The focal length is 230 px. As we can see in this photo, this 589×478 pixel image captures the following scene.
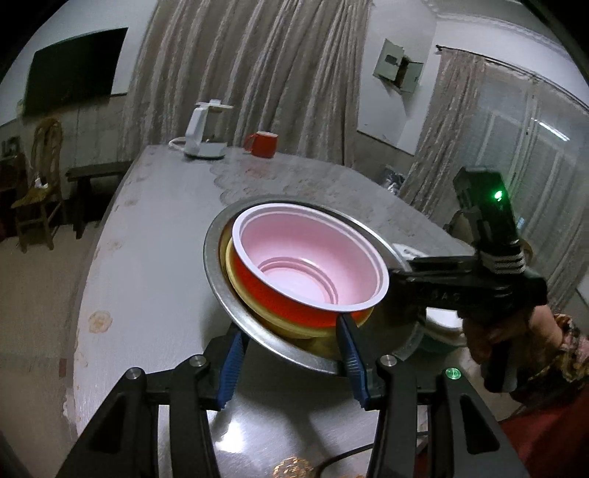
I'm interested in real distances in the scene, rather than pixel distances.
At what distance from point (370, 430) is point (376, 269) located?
137 millimetres

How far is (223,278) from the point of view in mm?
123

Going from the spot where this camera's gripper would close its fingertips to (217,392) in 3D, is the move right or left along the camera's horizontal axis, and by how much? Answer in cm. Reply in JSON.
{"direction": "left", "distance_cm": 2.5}

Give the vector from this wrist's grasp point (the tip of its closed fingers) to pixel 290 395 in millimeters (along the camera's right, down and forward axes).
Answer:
(0, 74, 23)

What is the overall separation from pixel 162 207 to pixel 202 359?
32.1cm

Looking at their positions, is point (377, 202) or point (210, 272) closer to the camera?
point (210, 272)

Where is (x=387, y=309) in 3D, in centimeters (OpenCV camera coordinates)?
(7.9, 4.2, 16.8)

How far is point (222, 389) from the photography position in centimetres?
6.9

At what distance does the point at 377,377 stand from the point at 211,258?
0.108 m

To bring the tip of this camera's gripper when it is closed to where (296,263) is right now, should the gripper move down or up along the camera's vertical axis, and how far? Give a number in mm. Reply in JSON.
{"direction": "up", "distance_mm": 29}

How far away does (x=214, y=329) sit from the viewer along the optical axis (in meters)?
0.183

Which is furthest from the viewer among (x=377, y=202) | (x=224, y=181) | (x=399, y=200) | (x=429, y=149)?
(x=429, y=149)

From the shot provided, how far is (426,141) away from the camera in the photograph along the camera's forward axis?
211.8 centimetres

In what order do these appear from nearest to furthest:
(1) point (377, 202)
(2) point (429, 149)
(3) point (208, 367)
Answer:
(3) point (208, 367) < (1) point (377, 202) < (2) point (429, 149)

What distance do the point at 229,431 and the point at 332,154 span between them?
2137 millimetres

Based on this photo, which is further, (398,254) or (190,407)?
(398,254)

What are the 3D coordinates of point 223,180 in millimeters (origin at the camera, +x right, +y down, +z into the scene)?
(-151, -171, 468)

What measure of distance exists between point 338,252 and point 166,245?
0.666ft

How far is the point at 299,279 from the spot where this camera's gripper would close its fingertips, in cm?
6.2

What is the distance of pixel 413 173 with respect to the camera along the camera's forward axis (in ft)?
7.699

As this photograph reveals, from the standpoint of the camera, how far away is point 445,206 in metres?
2.146

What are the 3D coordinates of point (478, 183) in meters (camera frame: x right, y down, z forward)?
(0.126, -0.049, 0.105)

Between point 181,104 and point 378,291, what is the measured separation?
193.3 cm

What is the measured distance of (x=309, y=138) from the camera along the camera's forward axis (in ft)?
6.198

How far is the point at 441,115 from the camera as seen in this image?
1.833 metres

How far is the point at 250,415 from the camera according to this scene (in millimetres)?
131

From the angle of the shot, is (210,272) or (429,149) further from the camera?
(429,149)
